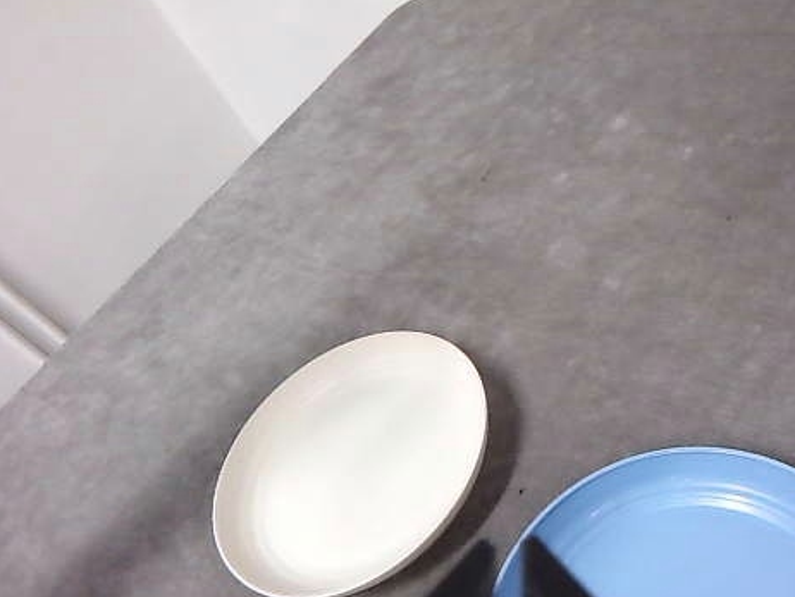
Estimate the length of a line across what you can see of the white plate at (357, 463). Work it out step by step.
Physical size ≈ 19.7 cm
Edge pixels: (238, 581), (465, 354)
Apparent size = sqrt((465 - 238)^2 + (581 - 354)^2) = 321 px
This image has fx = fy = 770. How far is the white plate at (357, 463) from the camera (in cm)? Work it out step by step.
Distance = focal length * physical size / apparent size = 770 * 19.7 / 321 = 47.3 cm
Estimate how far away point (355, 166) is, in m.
0.768
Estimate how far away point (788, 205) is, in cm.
52.1
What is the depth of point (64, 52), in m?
1.231
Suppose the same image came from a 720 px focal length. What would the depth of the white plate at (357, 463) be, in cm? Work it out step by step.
Distance = focal length * physical size / apparent size = 720 * 19.7 / 321 = 44.2 cm
